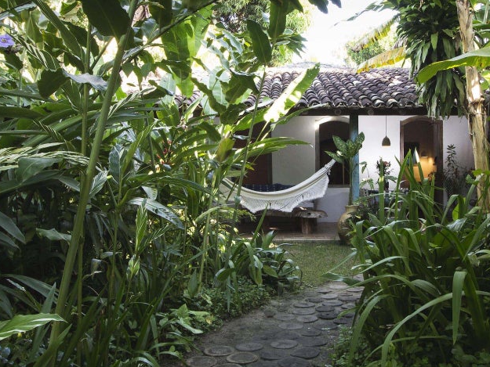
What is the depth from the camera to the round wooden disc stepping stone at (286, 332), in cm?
237.1
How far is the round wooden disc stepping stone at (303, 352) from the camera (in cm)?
211.8
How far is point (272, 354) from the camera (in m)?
2.102
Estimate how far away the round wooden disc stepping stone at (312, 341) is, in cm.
226.7
